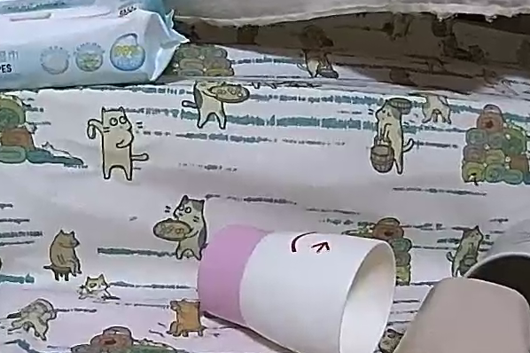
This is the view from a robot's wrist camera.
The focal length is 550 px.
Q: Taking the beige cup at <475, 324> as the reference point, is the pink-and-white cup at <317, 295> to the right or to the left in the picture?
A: left
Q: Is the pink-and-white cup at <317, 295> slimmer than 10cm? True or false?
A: True.
